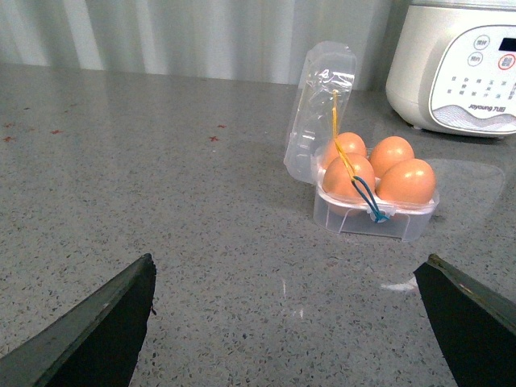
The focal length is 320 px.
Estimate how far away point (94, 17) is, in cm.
68.4
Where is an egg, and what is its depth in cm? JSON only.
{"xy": [409, 181], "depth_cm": 24.8}
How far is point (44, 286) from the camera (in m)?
0.209
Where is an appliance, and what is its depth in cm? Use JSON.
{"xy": [452, 78], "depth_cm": 41.8}
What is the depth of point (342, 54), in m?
0.213
